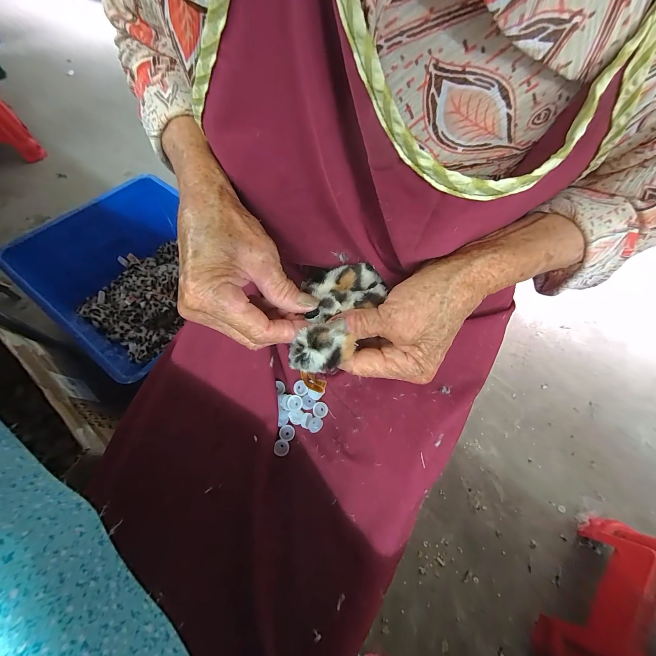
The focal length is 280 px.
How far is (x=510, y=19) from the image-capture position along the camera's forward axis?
3.66 inches

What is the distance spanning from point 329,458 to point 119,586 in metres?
0.175

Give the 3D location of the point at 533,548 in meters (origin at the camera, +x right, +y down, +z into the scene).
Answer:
(0.547, 0.587, 0.738)

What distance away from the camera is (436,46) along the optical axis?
11.2cm

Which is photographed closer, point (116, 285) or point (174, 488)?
point (174, 488)

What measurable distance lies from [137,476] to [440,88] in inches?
14.08

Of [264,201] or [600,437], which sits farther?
[600,437]

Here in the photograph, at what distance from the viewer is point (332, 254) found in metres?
0.230

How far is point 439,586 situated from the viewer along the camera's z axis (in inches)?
27.40

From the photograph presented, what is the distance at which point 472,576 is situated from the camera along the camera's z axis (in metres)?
0.697

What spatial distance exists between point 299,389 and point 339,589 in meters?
0.172

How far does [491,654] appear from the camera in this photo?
0.625 meters

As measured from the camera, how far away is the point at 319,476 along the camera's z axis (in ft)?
0.903

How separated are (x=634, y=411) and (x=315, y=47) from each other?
1400 millimetres

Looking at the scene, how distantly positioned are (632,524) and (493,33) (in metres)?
1.185

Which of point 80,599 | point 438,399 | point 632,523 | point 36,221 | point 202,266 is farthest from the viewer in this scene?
point 36,221

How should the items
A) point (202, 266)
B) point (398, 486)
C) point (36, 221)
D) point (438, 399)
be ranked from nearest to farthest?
1. point (202, 266)
2. point (398, 486)
3. point (438, 399)
4. point (36, 221)

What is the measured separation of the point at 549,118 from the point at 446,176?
0.213 feet

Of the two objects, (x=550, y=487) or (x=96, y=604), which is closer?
(x=96, y=604)

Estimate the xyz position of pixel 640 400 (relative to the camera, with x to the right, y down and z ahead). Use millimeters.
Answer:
(1083, 252, 963)

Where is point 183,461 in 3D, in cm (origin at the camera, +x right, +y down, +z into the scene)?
(-14.2, 13.2, 27.3)

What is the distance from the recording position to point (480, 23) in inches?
4.11

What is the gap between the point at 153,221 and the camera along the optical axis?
1053mm
